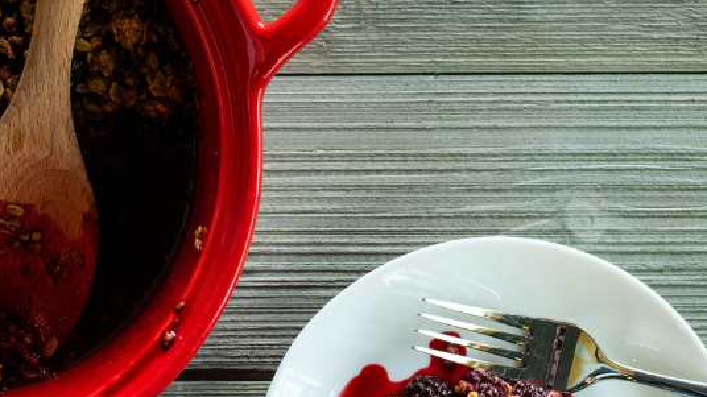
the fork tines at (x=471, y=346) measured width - 2.2 centimeters
